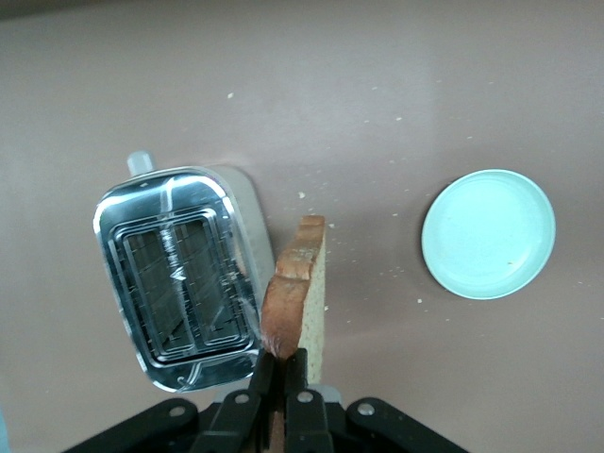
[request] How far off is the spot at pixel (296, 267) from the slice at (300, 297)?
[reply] Just about 1.9 centimetres.
